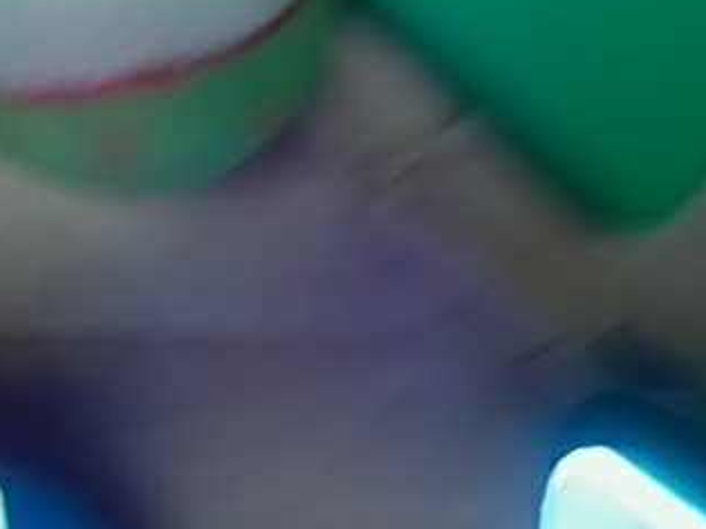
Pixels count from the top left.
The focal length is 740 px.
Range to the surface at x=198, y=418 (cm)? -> 9.1 centimetres
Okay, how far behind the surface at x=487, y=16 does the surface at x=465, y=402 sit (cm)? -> 2.2 centimetres
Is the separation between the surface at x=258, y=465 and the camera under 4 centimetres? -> No
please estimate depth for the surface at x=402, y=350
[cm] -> 9.1 centimetres
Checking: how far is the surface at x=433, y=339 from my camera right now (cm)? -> 9.1 centimetres
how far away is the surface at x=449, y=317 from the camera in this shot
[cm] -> 9.0 centimetres
